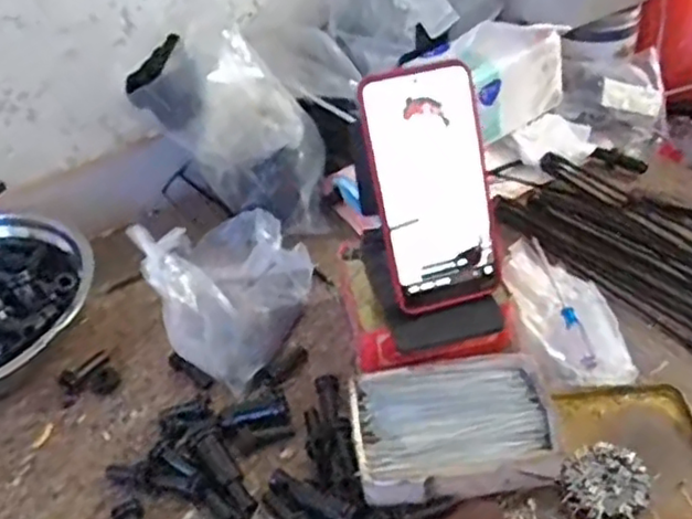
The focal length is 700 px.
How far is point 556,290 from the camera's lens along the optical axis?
0.542 meters

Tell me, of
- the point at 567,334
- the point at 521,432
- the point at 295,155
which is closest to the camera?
the point at 521,432

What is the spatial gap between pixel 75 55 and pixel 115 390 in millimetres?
312

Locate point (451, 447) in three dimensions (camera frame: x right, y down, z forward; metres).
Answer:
(0.070, 0.123, 0.452)

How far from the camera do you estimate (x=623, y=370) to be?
0.497m

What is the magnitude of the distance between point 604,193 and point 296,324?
1.070 feet

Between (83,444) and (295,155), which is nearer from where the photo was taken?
(83,444)

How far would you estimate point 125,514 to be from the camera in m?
0.448

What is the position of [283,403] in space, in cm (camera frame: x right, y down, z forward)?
(-4.3, 10.1, 49.7)

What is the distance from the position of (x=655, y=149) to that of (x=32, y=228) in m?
0.615

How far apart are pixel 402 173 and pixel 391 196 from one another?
0.054 ft

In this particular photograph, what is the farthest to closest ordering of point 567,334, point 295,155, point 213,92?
point 295,155, point 213,92, point 567,334

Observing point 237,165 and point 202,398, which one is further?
point 237,165

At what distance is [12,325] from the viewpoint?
0.517 metres

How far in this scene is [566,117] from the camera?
0.745 metres

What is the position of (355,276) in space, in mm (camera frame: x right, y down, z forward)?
(9, 13, 544)

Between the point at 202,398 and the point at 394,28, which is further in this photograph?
the point at 394,28

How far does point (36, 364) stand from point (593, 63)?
623mm

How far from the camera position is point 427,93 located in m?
0.452

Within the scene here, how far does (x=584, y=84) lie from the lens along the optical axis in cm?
73.8

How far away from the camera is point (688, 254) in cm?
58.7

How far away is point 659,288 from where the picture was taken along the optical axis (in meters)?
0.560

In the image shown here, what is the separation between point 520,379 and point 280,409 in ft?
0.553
